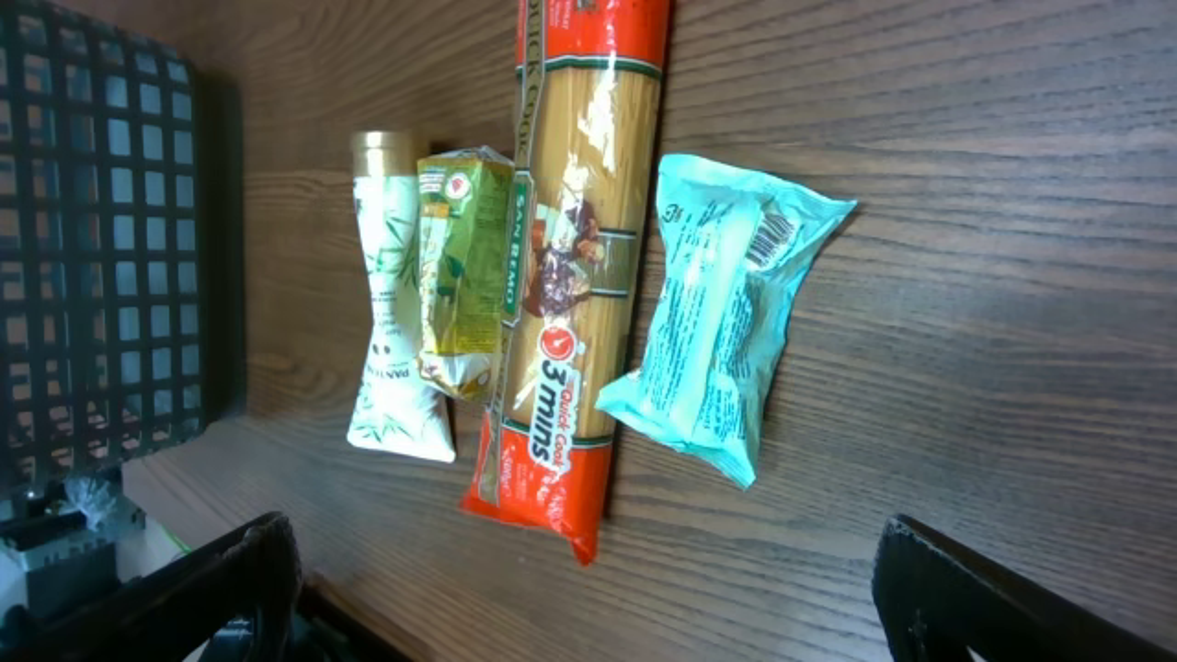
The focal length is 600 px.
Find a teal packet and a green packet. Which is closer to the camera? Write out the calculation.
Teal packet: at (745, 223), depth ≈ 24.3 cm
Green packet: at (464, 175), depth ≈ 31.8 cm
Depths: 24.3 < 31.8
Closer to the camera: teal packet
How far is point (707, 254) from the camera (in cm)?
24.9
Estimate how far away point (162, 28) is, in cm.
63.1
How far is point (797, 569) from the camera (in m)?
0.270
